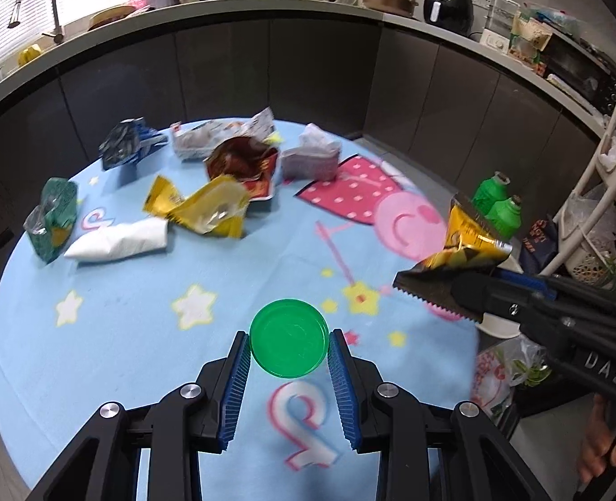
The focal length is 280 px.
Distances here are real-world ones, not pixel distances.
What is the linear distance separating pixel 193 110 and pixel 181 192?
0.650m

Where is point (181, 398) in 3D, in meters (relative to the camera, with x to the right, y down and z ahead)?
(-0.037, 0.044, 0.068)

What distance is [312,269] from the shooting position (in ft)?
0.767

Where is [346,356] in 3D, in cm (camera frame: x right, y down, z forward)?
(1.5, 4.0, 9.8)

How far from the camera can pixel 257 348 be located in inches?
4.68

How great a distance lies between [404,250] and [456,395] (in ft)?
0.461

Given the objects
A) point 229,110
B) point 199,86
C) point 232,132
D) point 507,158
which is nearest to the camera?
point 232,132

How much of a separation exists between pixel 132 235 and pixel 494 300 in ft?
0.927

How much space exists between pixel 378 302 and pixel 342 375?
0.135 meters

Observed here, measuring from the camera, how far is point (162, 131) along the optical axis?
1.274 feet

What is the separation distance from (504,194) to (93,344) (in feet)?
3.967

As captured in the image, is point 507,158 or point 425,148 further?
point 425,148

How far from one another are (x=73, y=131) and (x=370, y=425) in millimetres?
866

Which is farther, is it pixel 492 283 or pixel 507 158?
pixel 507 158

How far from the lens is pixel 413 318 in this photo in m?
0.209

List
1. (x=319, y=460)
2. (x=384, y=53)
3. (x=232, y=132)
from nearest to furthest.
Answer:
(x=319, y=460) → (x=232, y=132) → (x=384, y=53)

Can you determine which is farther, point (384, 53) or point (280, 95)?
point (384, 53)

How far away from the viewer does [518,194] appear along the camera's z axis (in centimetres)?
100.0

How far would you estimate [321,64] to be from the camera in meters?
0.983

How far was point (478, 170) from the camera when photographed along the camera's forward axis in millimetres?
1119

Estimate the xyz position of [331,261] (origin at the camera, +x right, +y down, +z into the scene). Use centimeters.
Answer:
(2.0, 0.9, 24.1)

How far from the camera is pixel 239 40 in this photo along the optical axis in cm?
68.3

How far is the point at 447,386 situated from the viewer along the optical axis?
17.4cm
